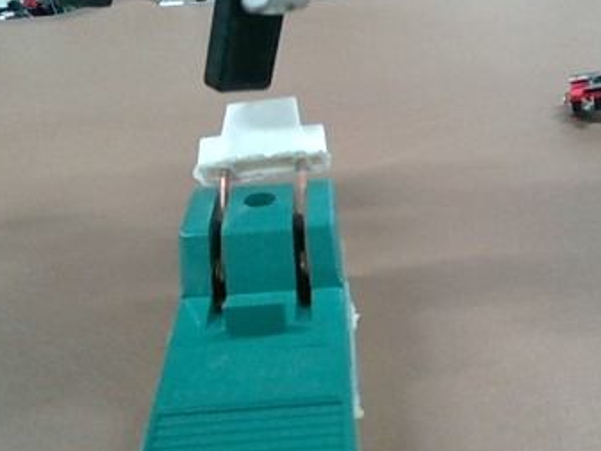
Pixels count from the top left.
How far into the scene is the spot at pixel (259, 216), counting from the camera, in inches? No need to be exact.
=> 7
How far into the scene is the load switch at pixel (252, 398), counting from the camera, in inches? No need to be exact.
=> 6
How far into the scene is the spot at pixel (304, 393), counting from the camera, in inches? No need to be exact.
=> 6
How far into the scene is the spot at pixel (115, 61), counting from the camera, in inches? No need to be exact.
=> 20
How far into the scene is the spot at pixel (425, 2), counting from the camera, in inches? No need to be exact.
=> 25
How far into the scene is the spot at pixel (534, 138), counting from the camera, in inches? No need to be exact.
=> 13
